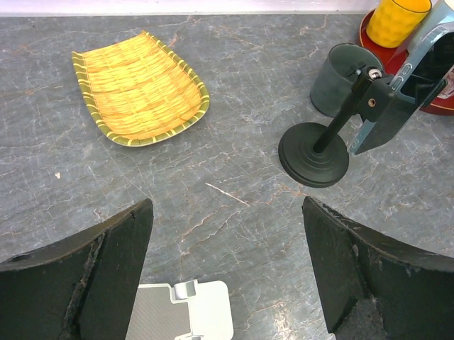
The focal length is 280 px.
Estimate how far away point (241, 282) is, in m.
0.345
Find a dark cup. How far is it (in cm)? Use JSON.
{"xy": [339, 79], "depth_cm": 41.2}
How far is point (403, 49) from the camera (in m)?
0.587
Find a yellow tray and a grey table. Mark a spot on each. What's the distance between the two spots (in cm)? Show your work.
Yellow tray: pixel (138, 86), depth ~ 44.5 cm
Grey table: pixel (241, 42), depth ~ 53.5 cm
Offset across the image ~ 20.3 cm
Depth offset = 53.5 - 44.5 = 9.0 cm
Distance = sqrt(offset across the image**2 + depth offset**2) = sqrt(20.3**2 + 9.0**2) = 22.2 cm
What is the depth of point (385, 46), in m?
0.578
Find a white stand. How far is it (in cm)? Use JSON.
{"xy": [181, 317], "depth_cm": 26.7}
